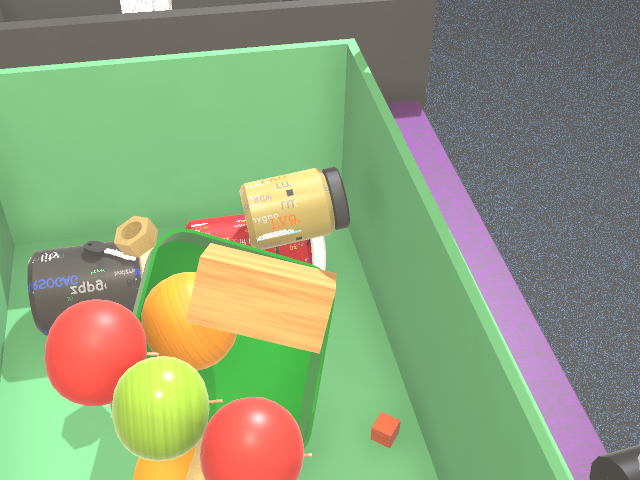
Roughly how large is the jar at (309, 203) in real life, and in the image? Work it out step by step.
Physical size ≈ 9.8 cm
Edge pixels: (245, 218), (345, 196)
Size in pixels = √((345 − 245)² + (218 − 196)²) = 102 px
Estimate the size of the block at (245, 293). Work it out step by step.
Physical size ≈ 10.0 cm
Edge pixels: (195, 281), (329, 313)
Size in pixels = √((329 − 195)² + (313 − 281)²) = 138 px
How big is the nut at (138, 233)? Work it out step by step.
Physical size ≈ 3.5 cm
Edge pixels: (120, 249), (152, 223)
Size in pixels = √((152 − 120)² + (249 − 223)²) = 41 px
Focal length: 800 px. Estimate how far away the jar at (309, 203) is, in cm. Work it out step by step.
Distance from the camera = focal length × physical size / size in pixels = 800 × 9.8 / 102 = 76.9 cm
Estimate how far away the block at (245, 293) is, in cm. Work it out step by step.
Distance from the camera = focal length × physical size / size in pixels = 800 × 10.0 / 138 = 58.0 cm
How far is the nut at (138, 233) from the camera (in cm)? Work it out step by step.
Distance from the camera = focal length × physical size / size in pixels = 800 × 3.5 / 41 = 68.3 cm
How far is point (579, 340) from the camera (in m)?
1.69
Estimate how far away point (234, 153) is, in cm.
89.4
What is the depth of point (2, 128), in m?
0.81
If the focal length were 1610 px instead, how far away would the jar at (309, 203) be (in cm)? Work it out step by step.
Distance from the camera = focal length × physical size / size in pixels = 1610 × 9.8 / 102 = 154.7 cm
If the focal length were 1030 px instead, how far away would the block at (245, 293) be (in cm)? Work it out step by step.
Distance from the camera = focal length × physical size / size in pixels = 1030 × 10.0 / 138 = 74.6 cm
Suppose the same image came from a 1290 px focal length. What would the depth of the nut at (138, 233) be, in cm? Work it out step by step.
Distance from the camera = focal length × physical size / size in pixels = 1290 × 3.5 / 41 = 110.1 cm
